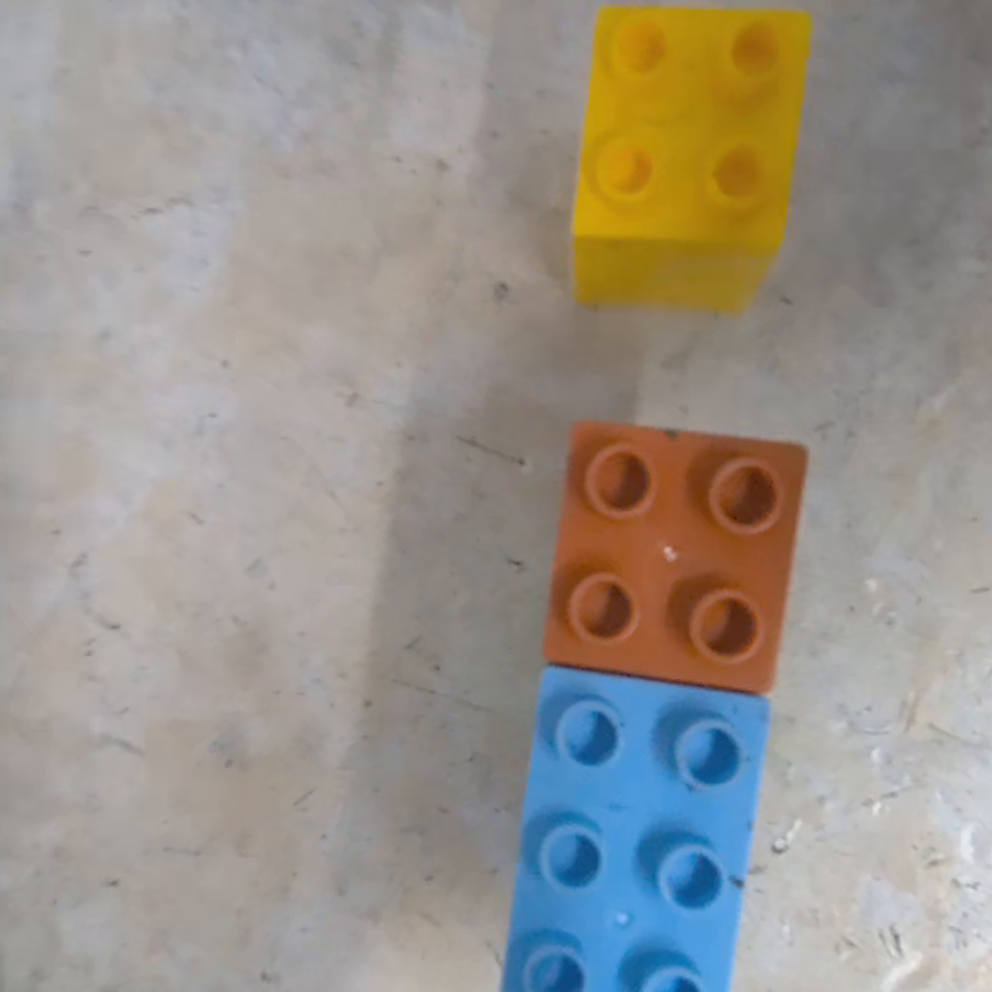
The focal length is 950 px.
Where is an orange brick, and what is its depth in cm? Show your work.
Pixel: (678, 505)
Opposite edges: (560, 538), (791, 571)
Span in pixels = sqrt((791 - 560)^2 + (571 - 538)^2) = 233 px
Actual span: about 3.0 cm
Distance from the camera = focal length * actual span / span in pixels = 950 * 3.0 / 233 = 12.2 cm
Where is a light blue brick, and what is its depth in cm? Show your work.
Pixel: (641, 799)
Opposite edges: (515, 899), (738, 930)
Span in pixels = sqrt((738 - 515)^2 + (930 - 899)^2) = 225 px
Actual span: about 3.0 cm
Distance from the camera = focal length * actual span / span in pixels = 950 * 3.0 / 225 = 12.7 cm
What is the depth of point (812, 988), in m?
0.181
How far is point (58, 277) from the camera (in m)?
0.195
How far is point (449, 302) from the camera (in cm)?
18.3
